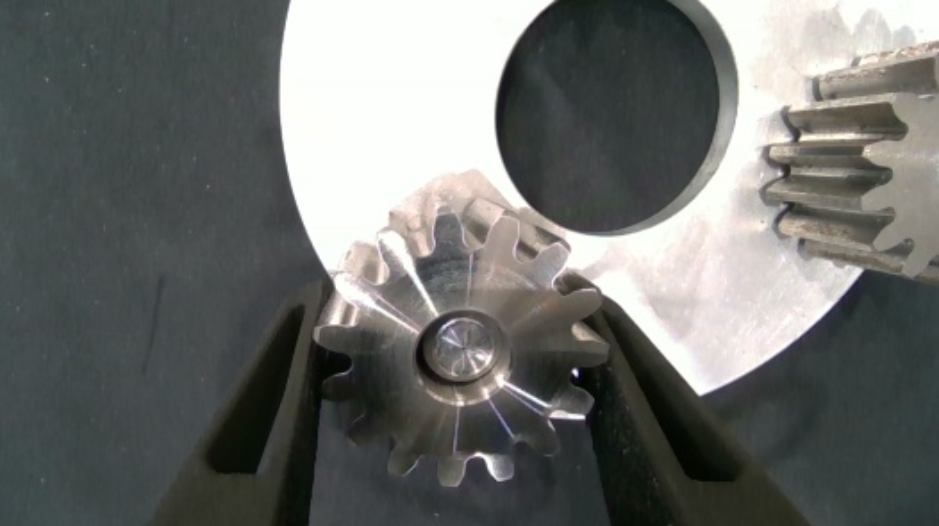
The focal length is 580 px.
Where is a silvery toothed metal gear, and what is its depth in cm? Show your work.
Pixel: (873, 188)
Edge pixels: (868, 57), (868, 268)
Apparent size = 268 − 57 = 211 px
Actual size ≈ 3.9 cm
Depth = focal length × actual size / apparent size = 580 × 3.9 / 211 = 10.7 cm
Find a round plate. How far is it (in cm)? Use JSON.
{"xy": [393, 63], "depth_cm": 11.5}
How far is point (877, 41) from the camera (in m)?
0.117
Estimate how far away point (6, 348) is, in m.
0.133
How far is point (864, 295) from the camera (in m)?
0.140
